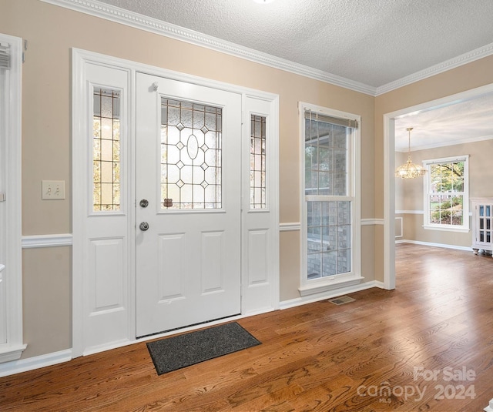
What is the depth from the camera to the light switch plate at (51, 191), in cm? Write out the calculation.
Edge pixels: (41, 190), (65, 190)
Actual size parallel to the image plane ≈ 16.8 cm
Size in the image = 65 − 41 = 24 px
Focal length ≈ 280 px
Depth = focal length × actual size ÷ size in the image = 280 × 16.8 ÷ 24 = 196.0 cm
